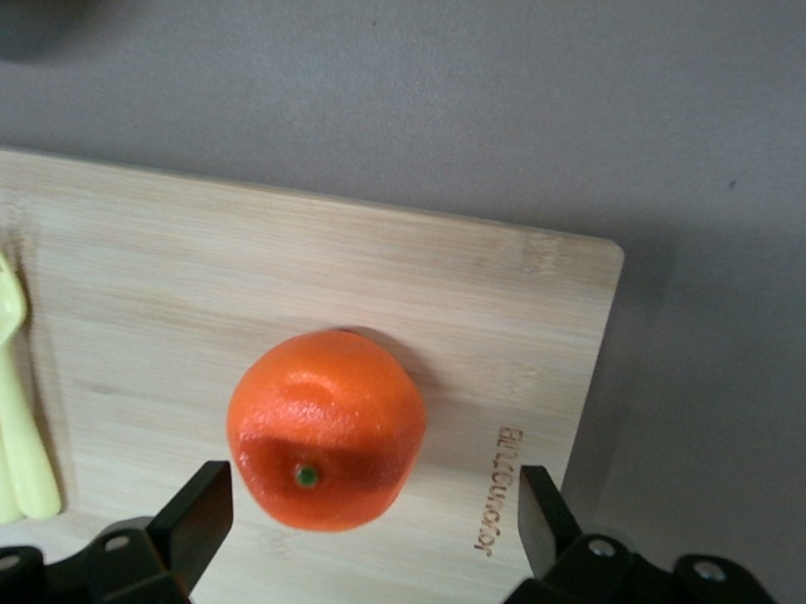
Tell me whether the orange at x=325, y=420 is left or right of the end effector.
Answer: Hmm, left.
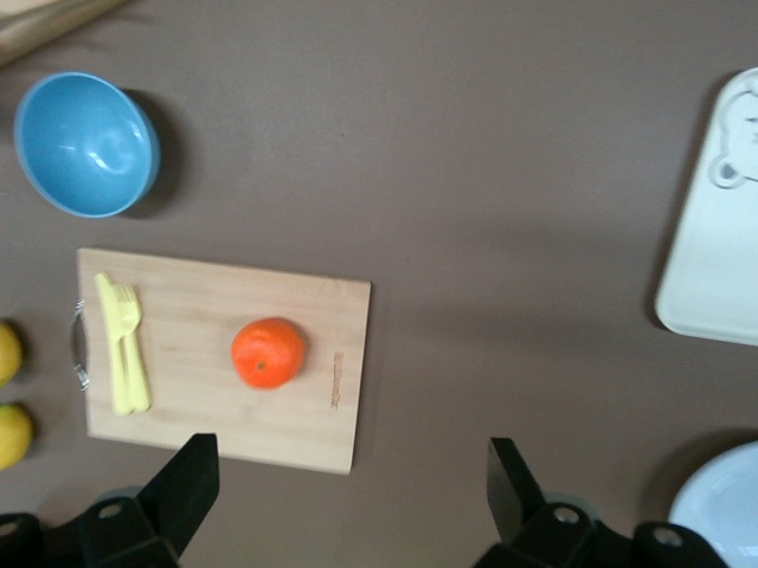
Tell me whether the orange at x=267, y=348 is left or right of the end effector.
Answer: Hmm, left.
